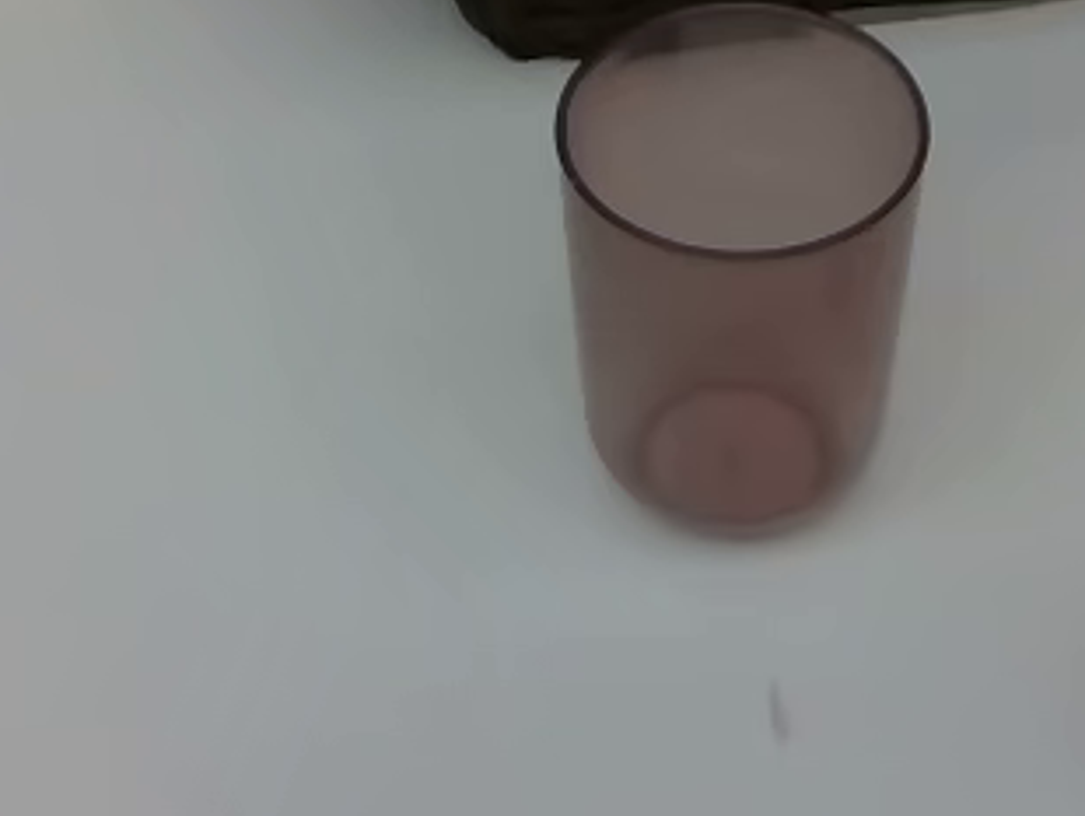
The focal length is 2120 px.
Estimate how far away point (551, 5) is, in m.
0.538
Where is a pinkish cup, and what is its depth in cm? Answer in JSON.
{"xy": [743, 264], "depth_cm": 37.6}
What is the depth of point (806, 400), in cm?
41.4
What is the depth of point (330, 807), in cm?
41.9
